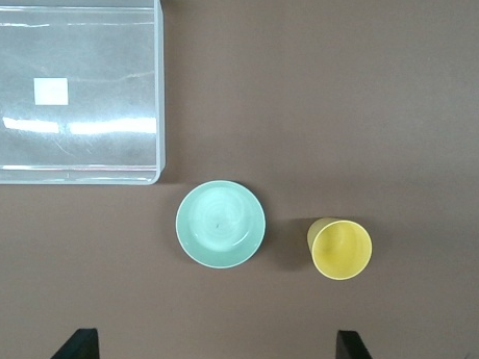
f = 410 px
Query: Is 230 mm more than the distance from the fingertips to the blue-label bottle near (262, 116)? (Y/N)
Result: This image doesn't seem to have a blue-label bottle in it.
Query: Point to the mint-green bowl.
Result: (222, 225)
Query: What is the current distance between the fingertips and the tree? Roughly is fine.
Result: I don't see any tree in this image.
